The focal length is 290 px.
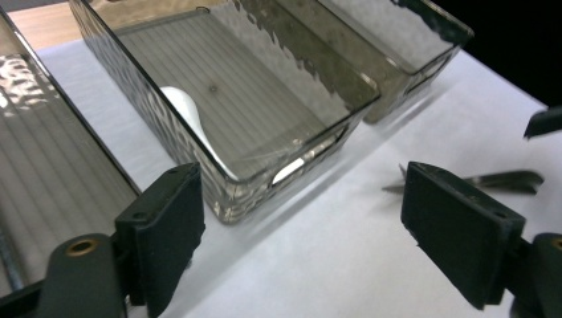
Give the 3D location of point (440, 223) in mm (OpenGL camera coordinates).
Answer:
(46, -18, -82)

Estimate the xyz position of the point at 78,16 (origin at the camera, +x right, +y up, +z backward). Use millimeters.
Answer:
(-181, 128, -255)

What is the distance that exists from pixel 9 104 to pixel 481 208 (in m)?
0.328

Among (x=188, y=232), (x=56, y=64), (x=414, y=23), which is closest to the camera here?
(x=188, y=232)

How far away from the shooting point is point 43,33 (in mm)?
288

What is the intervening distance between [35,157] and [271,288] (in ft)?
0.678

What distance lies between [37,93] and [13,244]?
0.134 meters

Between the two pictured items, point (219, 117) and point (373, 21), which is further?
point (373, 21)

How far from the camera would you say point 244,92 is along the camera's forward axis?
1.002 feet

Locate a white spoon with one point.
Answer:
(184, 110)

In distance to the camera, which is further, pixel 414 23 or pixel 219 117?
pixel 414 23

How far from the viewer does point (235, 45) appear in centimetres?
34.3

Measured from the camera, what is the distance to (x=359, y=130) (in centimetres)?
31.8

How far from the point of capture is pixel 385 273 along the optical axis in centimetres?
23.6

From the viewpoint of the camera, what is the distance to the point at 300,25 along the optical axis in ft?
0.881

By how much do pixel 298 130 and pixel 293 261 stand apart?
129 millimetres

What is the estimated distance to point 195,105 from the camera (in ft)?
0.923

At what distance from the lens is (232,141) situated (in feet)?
0.883
